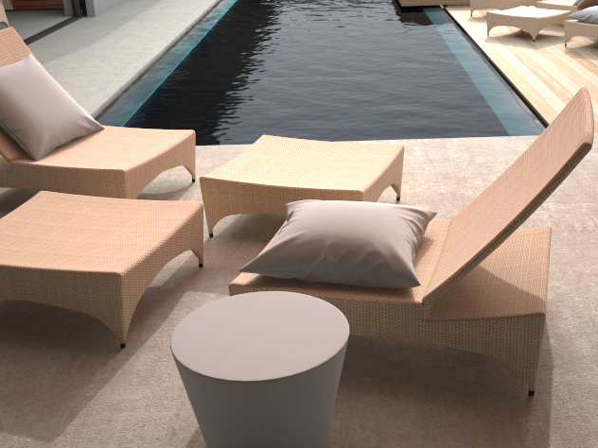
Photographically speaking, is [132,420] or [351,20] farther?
[351,20]

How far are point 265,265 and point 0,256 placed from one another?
3.42ft

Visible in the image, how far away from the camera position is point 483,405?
2.57 meters

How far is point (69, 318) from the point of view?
3.24 metres

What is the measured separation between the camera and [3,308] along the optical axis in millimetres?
3353

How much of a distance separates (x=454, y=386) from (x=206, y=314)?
85cm

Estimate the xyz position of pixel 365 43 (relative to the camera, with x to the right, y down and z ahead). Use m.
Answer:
(0.82, -2.21, 10.10)

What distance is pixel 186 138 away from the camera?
14.6ft

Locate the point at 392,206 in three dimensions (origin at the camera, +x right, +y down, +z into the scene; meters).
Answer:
(0.33, -0.06, 2.96)

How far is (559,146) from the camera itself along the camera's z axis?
2.60m

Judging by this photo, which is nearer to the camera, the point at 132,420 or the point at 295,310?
the point at 295,310

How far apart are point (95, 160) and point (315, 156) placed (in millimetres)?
1088

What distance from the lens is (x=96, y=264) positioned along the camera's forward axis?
300 cm

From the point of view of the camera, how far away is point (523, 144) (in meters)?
5.00

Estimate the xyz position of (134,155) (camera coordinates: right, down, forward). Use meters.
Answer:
(-0.82, -0.34, 4.21)

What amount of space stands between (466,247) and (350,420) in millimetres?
662

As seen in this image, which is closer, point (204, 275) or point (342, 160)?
point (204, 275)

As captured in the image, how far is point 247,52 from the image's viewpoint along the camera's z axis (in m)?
9.86

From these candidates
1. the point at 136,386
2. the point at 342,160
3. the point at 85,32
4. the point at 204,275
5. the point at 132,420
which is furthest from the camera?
the point at 85,32

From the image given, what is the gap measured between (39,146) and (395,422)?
250 centimetres

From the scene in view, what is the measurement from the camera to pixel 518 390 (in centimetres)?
263

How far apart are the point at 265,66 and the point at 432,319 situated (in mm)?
6791

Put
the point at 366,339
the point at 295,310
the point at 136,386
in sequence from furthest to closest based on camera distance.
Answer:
the point at 366,339 → the point at 136,386 → the point at 295,310
